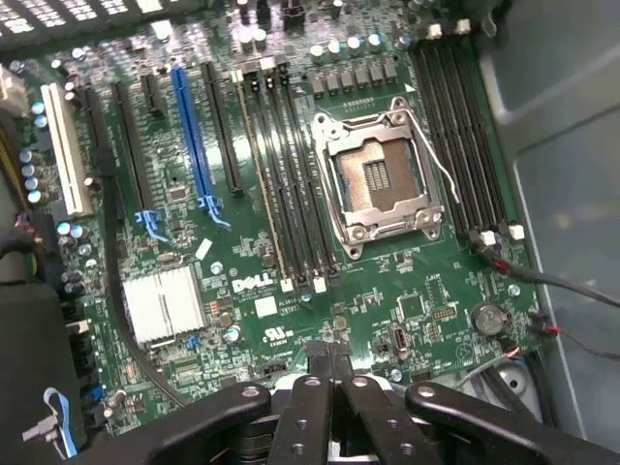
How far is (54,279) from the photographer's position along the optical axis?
0.24 metres

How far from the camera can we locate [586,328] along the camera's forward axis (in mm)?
231

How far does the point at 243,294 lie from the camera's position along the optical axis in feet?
0.84

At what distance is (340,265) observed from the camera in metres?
0.26

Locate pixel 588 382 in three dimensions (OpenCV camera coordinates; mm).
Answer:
(178, 92, 240)

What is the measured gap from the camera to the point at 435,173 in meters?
0.27

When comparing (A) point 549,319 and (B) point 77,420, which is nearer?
(B) point 77,420

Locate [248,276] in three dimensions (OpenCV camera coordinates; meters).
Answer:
(-0.041, 0.026, 0.257)

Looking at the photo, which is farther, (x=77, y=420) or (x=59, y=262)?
(x=59, y=262)

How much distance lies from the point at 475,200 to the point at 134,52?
0.843ft

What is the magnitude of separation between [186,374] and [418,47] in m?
0.27

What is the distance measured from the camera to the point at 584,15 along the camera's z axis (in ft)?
0.60

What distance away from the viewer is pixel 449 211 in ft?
0.87

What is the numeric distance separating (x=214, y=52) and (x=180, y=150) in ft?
0.24

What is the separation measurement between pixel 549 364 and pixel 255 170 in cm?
25.0

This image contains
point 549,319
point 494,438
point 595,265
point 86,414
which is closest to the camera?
point 494,438

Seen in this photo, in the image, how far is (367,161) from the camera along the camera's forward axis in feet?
0.86

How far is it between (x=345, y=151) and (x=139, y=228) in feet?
0.49

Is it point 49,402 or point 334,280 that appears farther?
point 334,280

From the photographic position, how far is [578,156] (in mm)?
205

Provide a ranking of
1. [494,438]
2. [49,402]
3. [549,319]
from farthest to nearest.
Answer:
[549,319]
[49,402]
[494,438]

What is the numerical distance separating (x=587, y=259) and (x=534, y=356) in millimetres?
97

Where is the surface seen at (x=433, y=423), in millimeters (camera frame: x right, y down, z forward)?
(32, 48, 97)
